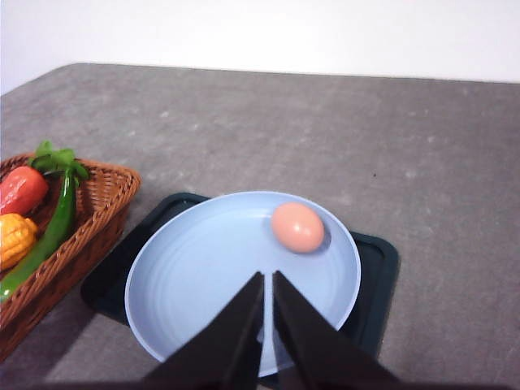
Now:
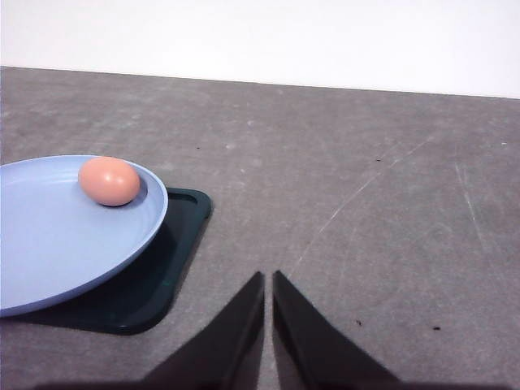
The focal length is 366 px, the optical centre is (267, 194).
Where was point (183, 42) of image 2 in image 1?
[354, 38]
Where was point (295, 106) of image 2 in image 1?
[486, 113]
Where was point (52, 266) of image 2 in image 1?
hidden
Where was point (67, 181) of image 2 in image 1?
[259, 216]
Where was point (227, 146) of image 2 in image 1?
[406, 174]
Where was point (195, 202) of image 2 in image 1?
[382, 256]
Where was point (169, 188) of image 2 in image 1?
[352, 233]
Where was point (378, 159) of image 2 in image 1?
out of view
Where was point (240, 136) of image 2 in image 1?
[421, 160]
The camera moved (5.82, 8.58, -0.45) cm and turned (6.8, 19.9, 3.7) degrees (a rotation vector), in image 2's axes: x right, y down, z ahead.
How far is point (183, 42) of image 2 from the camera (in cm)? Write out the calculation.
Match in image 1: (354, 38)
Lens distortion: small
Corrected for the turn = (354, 38) rotated by (-6.8, -19.9, -3.7) degrees = (216, 88)
Parallax in y = 88 − 42 = 46 px
Pixels from centre = 88 − 194 = -106 px
Depth = (focal length × move down − pixels from centre × move ahead) / parallax = (366 × 8.58 − (-106) × (-0.45)) / 46 = (3140.28 − 47.7) / 46 = 3092.58 / 46 = 67.2 cm
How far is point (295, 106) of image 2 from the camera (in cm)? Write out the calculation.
Match in image 1: (486, 113)
Lens distortion: small
Corrected for the turn = (486, 113) rotated by (-6.8, -19.9, -3.7) degrees = (332, 157)
Parallax in y = 157 − 106 = 51 px
Pixels from centre = 157 − 194 = -37 px
Depth = (focal length × move down − pixels from centre × move ahead) / parallax = (366 × 8.58 − (-37) × (-0.45)) / 51 = (3140.28 − 16.65) / 51 = 3123.63 / 51 = 61.2 cm
